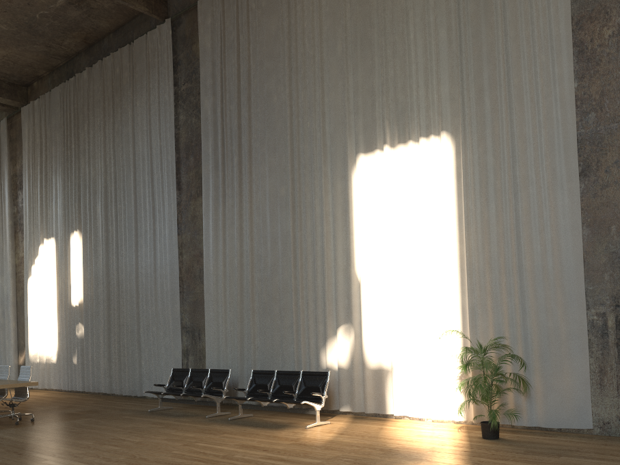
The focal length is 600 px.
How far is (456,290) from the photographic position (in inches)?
351

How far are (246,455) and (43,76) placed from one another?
15723mm

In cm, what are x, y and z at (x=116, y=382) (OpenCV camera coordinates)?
(-485, 374, 1478)

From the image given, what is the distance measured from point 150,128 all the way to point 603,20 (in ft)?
32.6

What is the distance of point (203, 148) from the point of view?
13.2 metres

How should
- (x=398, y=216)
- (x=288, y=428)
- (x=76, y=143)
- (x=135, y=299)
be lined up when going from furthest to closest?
(x=76, y=143)
(x=135, y=299)
(x=398, y=216)
(x=288, y=428)

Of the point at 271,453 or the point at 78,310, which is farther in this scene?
the point at 78,310

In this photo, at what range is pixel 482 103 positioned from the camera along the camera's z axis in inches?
354

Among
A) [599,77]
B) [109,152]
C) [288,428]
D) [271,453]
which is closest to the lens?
[271,453]

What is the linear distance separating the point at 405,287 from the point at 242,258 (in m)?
3.93

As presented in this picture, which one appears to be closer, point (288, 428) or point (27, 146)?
point (288, 428)

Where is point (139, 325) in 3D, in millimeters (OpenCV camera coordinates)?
(-4074, 2229, 14295)

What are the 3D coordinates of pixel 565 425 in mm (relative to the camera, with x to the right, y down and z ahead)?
(3387, 2538, 7623)

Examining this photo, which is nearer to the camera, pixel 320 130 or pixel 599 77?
pixel 599 77

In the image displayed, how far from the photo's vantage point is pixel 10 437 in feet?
29.7

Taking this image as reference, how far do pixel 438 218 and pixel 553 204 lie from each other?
1.75 m

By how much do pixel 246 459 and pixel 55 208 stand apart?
12.9 metres

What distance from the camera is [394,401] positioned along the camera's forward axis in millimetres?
9292

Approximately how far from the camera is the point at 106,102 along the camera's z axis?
16087 mm

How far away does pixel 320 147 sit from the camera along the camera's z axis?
1094 cm

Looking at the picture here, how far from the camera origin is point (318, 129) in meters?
11.1

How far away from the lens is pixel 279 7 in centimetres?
1206

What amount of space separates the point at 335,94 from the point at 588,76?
420 cm
